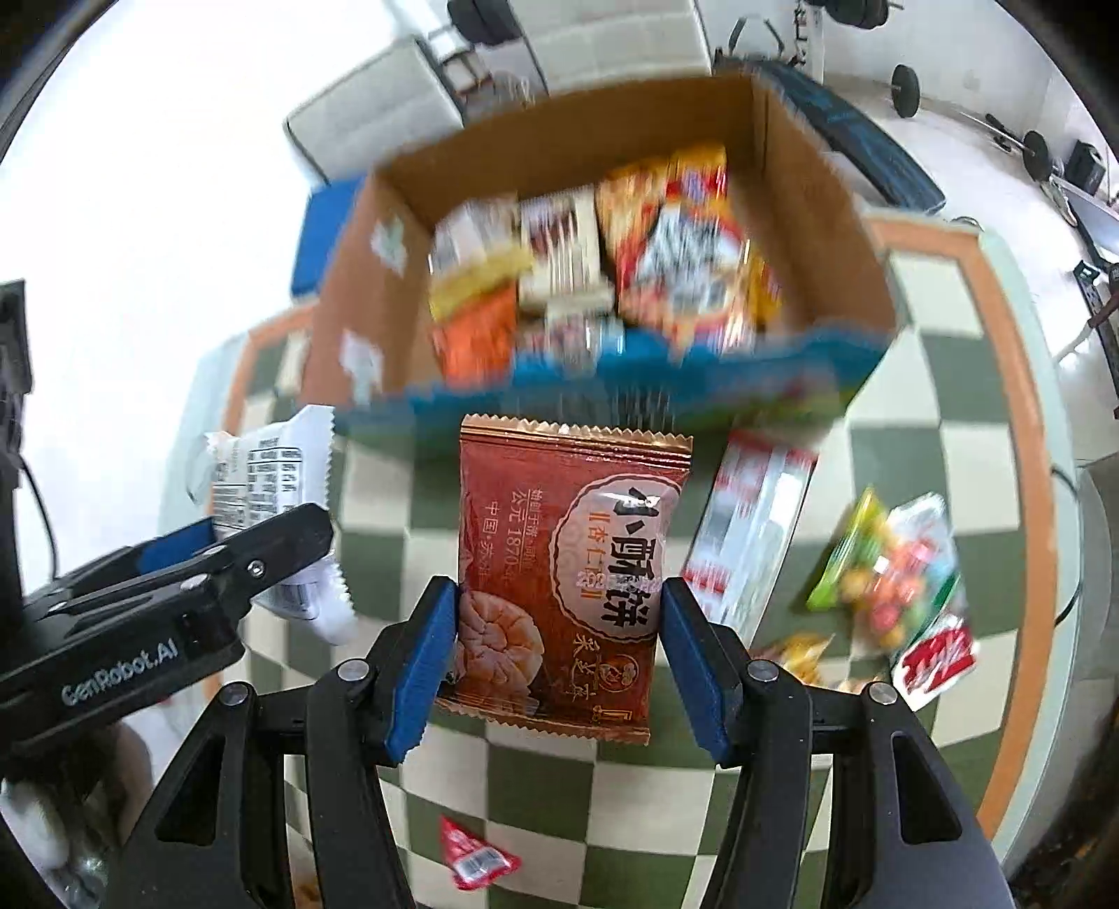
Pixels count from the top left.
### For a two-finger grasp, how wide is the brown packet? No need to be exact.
5 centimeters

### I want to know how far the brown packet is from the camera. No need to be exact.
10 centimeters

